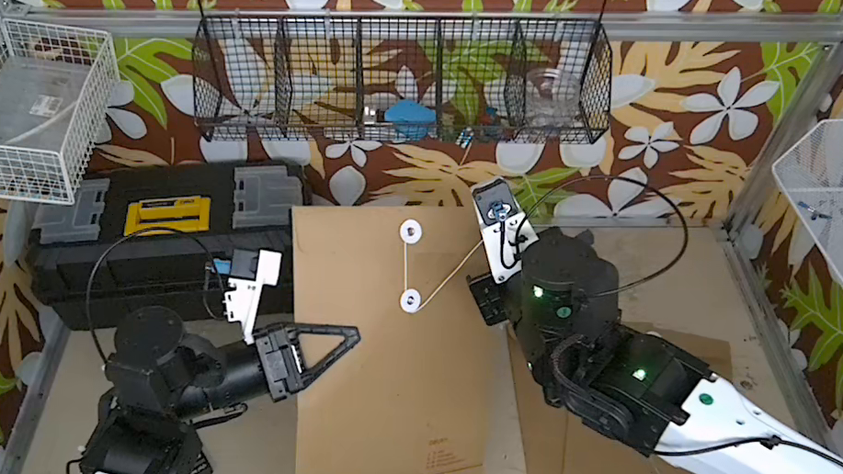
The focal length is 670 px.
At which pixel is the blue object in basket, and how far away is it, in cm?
(414, 118), 96.1 cm
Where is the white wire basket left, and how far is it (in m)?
(14, 109), 0.863 m
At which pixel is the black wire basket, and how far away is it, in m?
(363, 68), 0.991 m
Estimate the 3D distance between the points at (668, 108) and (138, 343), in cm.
91.2
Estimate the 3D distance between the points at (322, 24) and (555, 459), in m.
0.684
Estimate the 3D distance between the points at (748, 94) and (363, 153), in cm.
62.2
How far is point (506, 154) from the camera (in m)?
1.161
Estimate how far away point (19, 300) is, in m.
1.032
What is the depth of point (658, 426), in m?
0.484
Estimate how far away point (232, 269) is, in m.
0.634
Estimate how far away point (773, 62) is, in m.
1.020
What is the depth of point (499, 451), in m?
0.949
